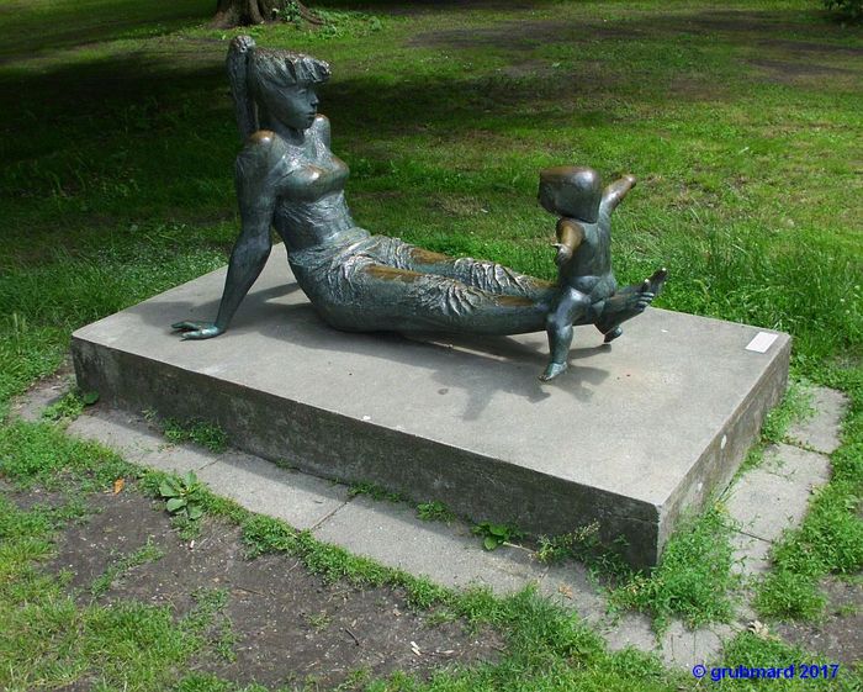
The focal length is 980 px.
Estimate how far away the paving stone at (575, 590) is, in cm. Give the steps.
Opposite edges: (542, 575), (610, 618)
Real size ≈ 28.7 cm
Size in the image = √((610 − 542)² + (618 − 575)²) = 80 px
Depth = focal length × real size ÷ size in the image = 980 × 28.7 ÷ 80 = 351.6 cm
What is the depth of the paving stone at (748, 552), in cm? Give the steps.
Opposite edges: (746, 534), (746, 576)
Real size ≈ 15.6 cm
Size in the image = 576 − 534 = 42 px
Depth = focal length × real size ÷ size in the image = 980 × 15.6 ÷ 42 = 364.0 cm
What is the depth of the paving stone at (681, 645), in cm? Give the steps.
Opposite edges: (680, 622), (680, 667)
Real size ≈ 14.7 cm
Size in the image = 667 − 622 = 45 px
Depth = focal length × real size ÷ size in the image = 980 × 14.7 ÷ 45 = 320.1 cm
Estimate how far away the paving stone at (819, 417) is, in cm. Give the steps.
Opposite edges: (828, 388), (809, 450)
Real size ≈ 30.4 cm
Size in the image = √((828 − 809)² + (450 − 388)²) = 65 px
Depth = focal length × real size ÷ size in the image = 980 × 30.4 ÷ 65 = 458.3 cm
